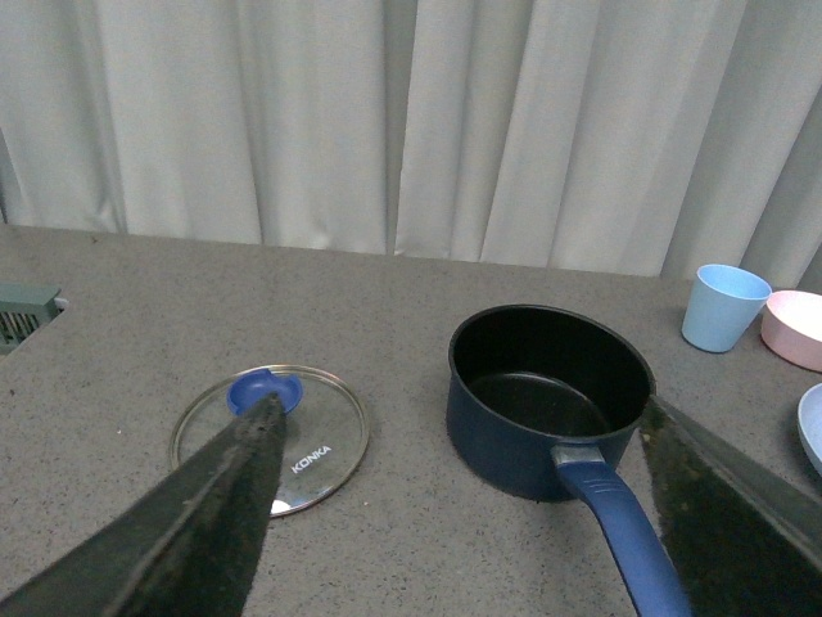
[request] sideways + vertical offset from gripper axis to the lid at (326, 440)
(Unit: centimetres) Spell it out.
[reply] Eight centimetres left, twenty-five centimetres down.
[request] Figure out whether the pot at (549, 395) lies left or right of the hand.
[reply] Right.
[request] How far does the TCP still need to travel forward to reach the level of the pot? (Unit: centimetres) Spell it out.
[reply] Thirty-two centimetres.
